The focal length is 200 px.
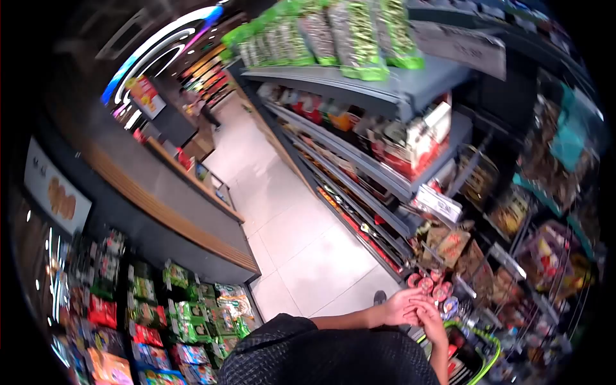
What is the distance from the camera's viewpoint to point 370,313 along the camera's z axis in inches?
16.70

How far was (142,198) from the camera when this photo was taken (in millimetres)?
993

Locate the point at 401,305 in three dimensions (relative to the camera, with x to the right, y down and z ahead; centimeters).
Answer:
(23.4, 28.9, 42.4)

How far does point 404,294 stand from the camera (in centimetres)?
42.1

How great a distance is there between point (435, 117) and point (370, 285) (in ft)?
4.672

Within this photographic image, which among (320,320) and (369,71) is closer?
(369,71)

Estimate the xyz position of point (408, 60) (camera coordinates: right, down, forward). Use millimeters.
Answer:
(181, -257, 276)

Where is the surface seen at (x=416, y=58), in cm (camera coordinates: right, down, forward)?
(19.5, -25.9, 26.6)

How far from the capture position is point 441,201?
32.4 centimetres

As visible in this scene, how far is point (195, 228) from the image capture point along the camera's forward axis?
1.384 meters

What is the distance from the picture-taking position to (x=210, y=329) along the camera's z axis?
109.2 cm

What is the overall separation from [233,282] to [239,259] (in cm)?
26.3

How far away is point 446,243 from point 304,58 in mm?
808

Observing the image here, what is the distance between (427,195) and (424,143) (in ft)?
0.366

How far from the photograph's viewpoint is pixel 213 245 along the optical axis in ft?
4.925

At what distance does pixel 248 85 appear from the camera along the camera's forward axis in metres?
1.111

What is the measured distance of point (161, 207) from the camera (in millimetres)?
1127

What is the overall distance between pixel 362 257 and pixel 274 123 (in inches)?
52.00

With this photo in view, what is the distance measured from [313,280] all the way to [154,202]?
1489 mm
